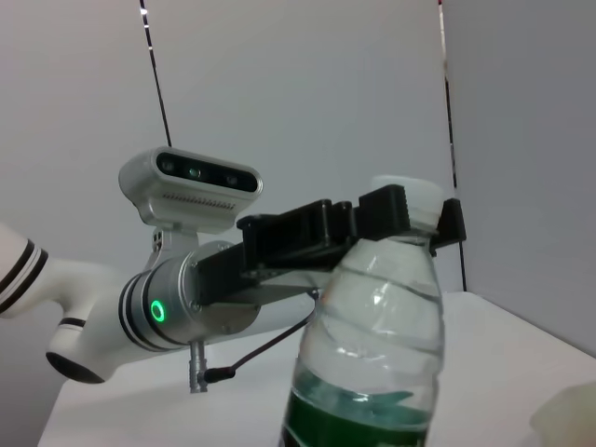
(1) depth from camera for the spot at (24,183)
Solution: Around 73 cm.
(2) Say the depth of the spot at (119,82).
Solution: The camera is 73 cm from the spot at (119,82).
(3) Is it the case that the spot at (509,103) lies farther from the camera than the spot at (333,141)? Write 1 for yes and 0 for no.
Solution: 0
